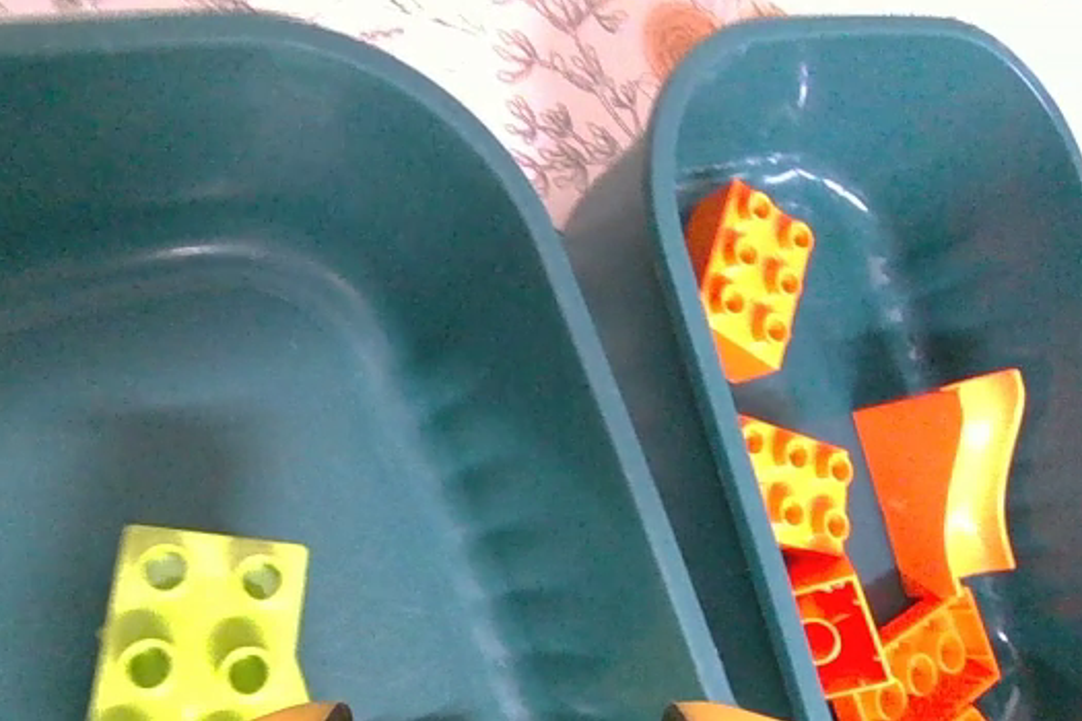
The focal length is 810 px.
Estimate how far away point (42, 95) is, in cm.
12.3
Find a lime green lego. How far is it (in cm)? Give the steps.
Pixel: (200, 639)
Edges: (101, 648), (301, 673)
Size in pixels = √((301 - 101)² + (673 - 648)²) = 202 px
Real size ≈ 3.4 cm
Distance from the camera = focal length × real size / size in pixels = 810 × 3.4 / 202 = 13.6 cm
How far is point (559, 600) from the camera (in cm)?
18.1
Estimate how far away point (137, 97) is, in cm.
13.0
